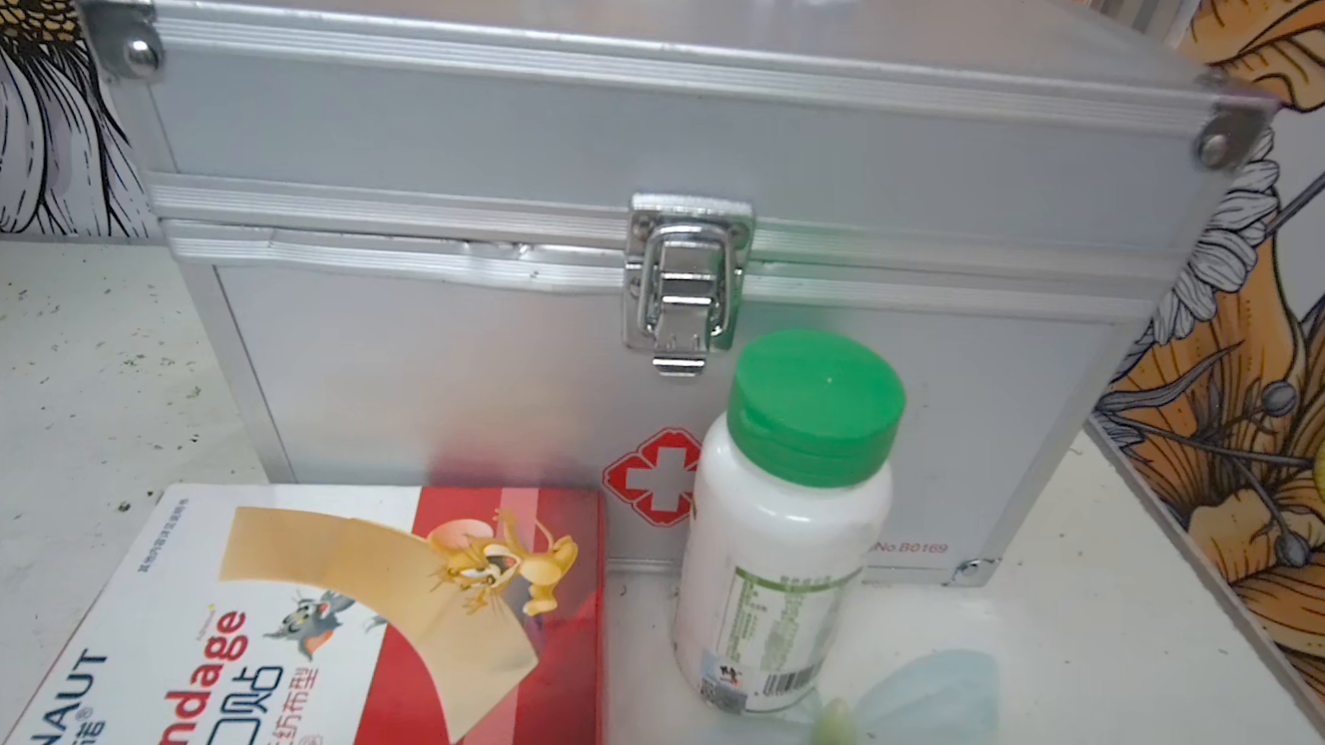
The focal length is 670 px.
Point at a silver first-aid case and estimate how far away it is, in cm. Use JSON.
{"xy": [650, 176], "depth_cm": 15.4}
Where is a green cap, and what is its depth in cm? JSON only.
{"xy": [817, 407], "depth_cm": 15.2}
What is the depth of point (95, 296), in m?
0.34
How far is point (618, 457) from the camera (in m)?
0.21
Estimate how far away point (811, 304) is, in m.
0.17
